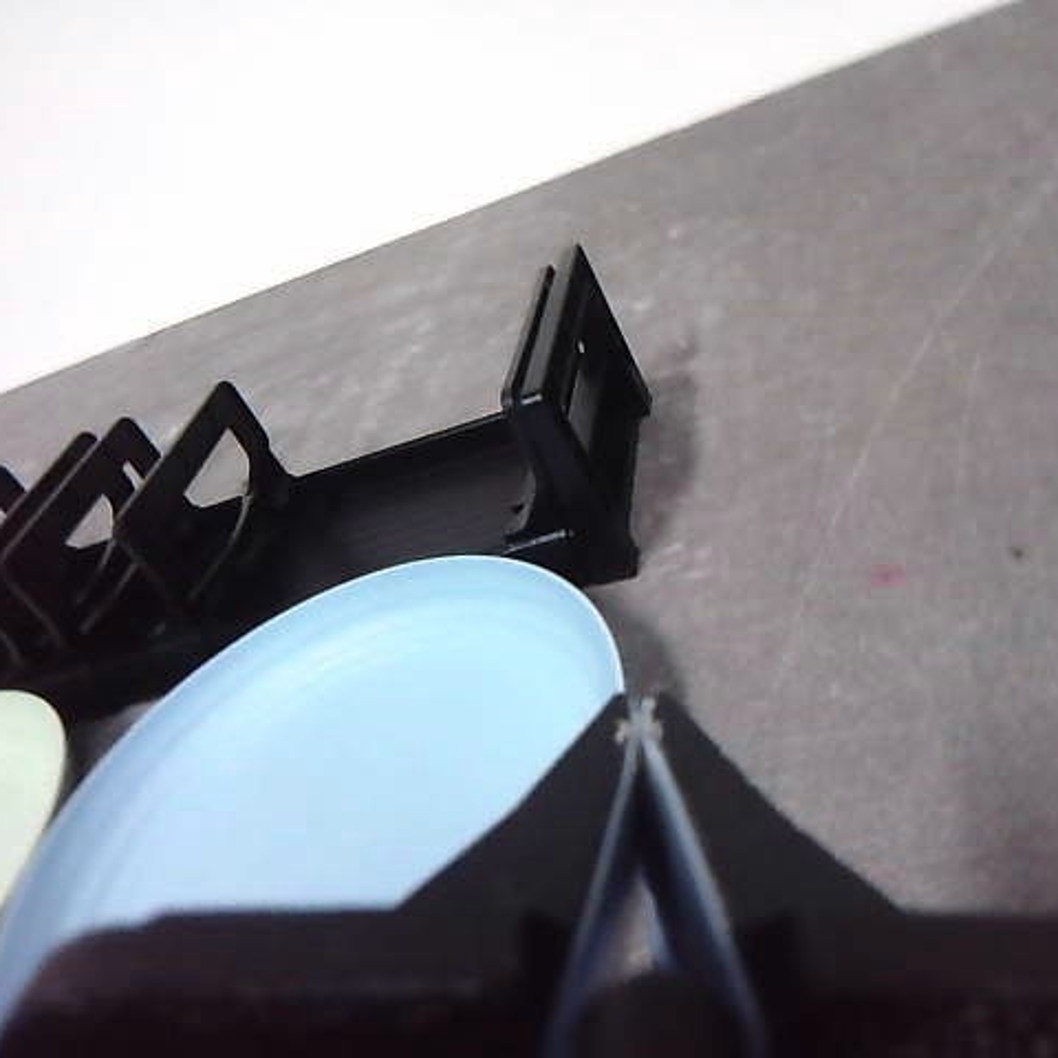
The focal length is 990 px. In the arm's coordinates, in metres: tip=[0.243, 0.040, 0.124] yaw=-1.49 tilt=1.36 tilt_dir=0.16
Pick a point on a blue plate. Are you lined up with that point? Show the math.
Blue plate: pixel (351, 743)
Spot straight below the gripper: below the picture
Error right in the picture ≈ -0.140 m
Error up in the picture ≈ 0.135 m
Picture right, in the arm's axes = (cos(yaw), sin(yaw)) = (cos(-1.49), sin(-1.49)) = (0.081, -0.997)
Picture up, in the arm's axes = (-sin(yaw), cos(yaw)) = (0.997, 0.081)
Move = error right * picture right + error up * picture up = -0.140 * (0.081, -0.997) + 0.135 * (0.997, 0.081) = (0.123, 0.151) m
Goal = tip + move = (0.243, 0.040) + (0.123, 0.151) = (0.366, 0.191) m
Length of the move = sqrt(0.123^2 + 0.151^2) = 0.195 m
Lined up (within 0.02 m)? 0.195 >= 0.02, so no
